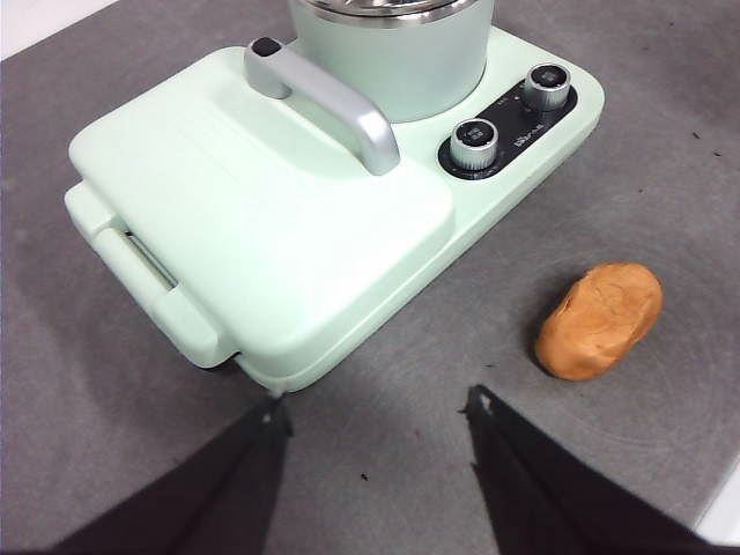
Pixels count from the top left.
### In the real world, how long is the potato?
Somewhere around 9.0 cm.

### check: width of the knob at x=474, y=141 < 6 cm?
Yes

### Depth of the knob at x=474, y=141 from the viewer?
The depth is 37.0 cm.

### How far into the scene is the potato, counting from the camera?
Close to 32.7 cm.

